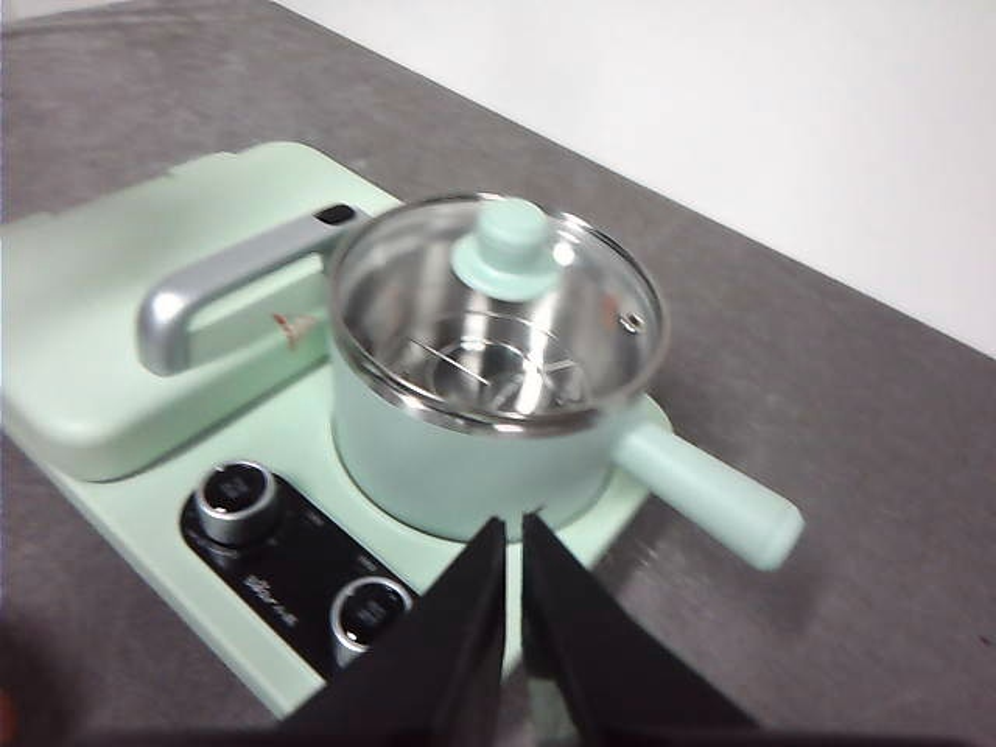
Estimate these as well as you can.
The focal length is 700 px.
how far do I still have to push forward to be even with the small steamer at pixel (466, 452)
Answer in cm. 14.9 centimeters
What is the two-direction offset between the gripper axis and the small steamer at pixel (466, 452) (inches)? 0.7 inches left, 2.4 inches down
